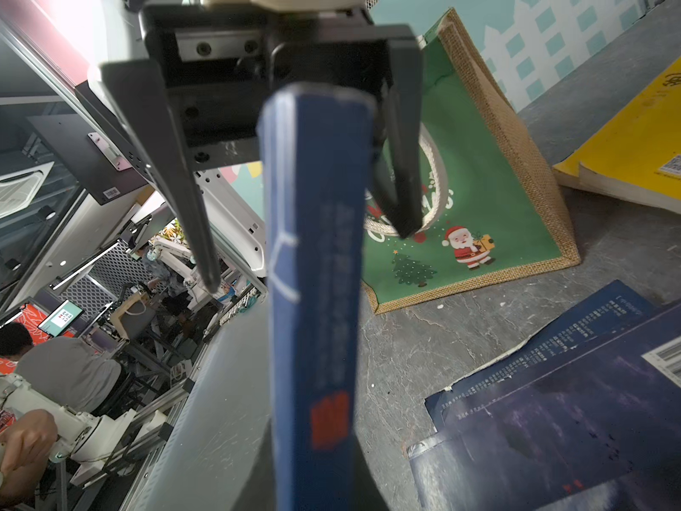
farther from lens, the point at column 51, row 131 or the point at column 590, row 131 - the point at column 51, row 131
farther from camera (the point at column 433, row 261 vs the point at column 344, row 40) - the point at column 433, row 261
the point at column 19, row 21 vs the point at column 92, row 391 farther - the point at column 92, row 391
distance the point at column 92, row 391 to the point at column 433, row 261 - 109 inches
